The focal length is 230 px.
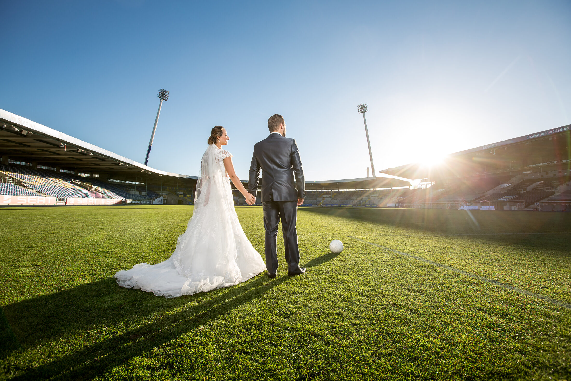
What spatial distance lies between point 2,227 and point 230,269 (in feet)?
28.2

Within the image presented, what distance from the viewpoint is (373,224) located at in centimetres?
854

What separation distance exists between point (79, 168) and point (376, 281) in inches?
1732

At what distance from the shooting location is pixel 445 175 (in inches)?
1294

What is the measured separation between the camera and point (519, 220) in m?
10.1

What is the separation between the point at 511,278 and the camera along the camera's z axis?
264cm

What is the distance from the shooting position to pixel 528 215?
44.3 feet

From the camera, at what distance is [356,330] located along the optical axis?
1.62 meters

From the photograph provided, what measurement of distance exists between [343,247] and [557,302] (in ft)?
8.77

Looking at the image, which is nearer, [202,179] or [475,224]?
[202,179]

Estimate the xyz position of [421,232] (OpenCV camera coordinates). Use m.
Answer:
(3.87, 1.19, 6.50)

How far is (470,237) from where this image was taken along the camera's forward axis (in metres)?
5.62

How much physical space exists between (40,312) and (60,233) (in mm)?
5314

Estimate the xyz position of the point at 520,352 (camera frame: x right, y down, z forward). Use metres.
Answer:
(1.42, 0.98, 1.38)

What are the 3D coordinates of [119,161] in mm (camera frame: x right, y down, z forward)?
(-19777, -3427, 27141)

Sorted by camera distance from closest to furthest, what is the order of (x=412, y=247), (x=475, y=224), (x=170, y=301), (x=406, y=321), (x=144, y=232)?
(x=406, y=321) < (x=170, y=301) < (x=412, y=247) < (x=144, y=232) < (x=475, y=224)

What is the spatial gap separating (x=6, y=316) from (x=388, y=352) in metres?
2.84

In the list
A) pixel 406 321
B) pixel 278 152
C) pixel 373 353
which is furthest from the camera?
pixel 278 152

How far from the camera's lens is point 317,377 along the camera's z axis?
121 cm

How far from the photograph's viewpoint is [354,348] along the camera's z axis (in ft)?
4.66

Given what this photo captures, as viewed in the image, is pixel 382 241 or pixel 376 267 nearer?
pixel 376 267

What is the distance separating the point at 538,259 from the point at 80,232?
9556 millimetres

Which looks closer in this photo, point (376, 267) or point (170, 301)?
point (170, 301)
